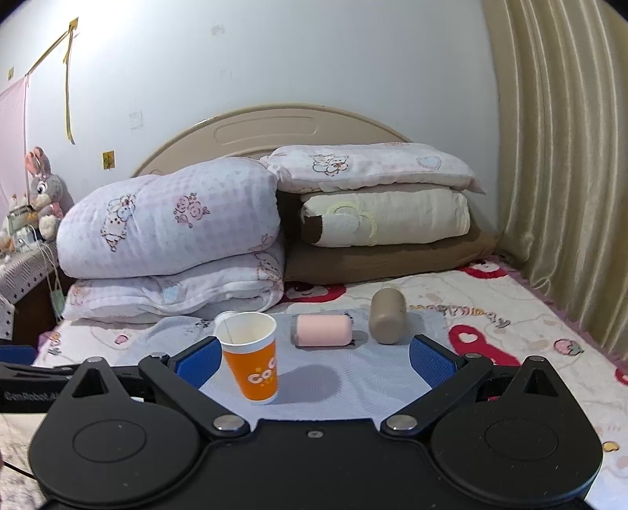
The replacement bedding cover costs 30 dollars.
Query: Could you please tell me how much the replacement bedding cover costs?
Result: 30 dollars
Query: What is the depth value of the surface at column 400, row 304?
Result: Along the camera's viewing axis, the surface at column 400, row 304 is 0.554 metres out.
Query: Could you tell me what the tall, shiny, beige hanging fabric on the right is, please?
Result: A curtain
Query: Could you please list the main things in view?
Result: A bed with folded quilts and pillows, an orange and white cup, a pink cylinder, a brownish cylinder, a grey cloth, plush toys, a curtain and a black gripper.
Query: How far back from the lens is the brown cup near column 387, row 316?
Result: Relative to the camera, the brown cup near column 387, row 316 sits at a depth of 0.526 metres.
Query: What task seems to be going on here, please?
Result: Handling cups on a bed
